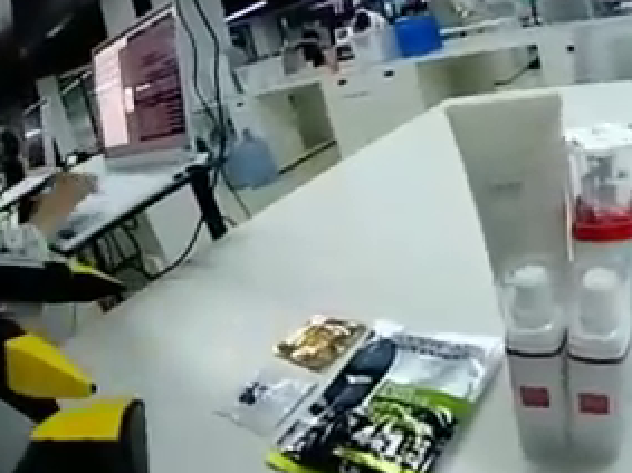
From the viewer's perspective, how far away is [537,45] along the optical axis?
2.117 m

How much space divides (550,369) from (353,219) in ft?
1.494

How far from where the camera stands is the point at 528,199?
0.218 m

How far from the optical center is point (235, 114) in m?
3.734

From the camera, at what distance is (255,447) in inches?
12.27

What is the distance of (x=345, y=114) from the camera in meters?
3.097

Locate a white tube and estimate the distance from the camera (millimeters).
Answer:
[508, 184], 221 millimeters

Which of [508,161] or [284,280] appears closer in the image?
[508,161]

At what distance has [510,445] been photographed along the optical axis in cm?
23.9

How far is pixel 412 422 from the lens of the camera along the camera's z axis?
280mm

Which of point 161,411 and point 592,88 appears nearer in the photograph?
point 161,411

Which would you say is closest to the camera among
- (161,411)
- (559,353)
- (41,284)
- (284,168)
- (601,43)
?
(559,353)

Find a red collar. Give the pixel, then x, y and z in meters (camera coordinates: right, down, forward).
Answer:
(604, 217), at (0.133, -0.007, 0.188)

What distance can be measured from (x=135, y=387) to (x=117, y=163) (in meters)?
0.533

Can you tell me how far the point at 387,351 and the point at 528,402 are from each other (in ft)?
0.510

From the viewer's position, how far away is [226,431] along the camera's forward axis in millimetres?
336

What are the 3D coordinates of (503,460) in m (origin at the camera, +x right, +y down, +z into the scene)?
(0.100, 0.132, 0.231)

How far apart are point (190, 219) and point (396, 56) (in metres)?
1.669

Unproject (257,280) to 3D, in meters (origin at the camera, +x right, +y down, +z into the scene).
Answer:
(-0.071, 0.053, 0.563)
